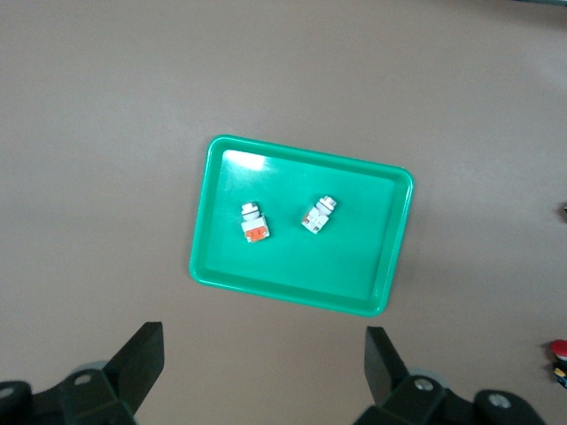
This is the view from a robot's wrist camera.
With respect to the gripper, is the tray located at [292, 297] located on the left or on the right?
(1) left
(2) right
(2) right
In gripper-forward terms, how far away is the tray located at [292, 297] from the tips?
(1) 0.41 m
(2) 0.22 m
(1) 0.41 m
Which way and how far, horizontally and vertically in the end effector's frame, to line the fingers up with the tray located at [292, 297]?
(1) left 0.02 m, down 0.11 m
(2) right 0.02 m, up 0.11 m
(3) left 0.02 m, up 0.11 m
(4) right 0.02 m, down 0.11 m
(4) right 0.02 m, down 0.11 m
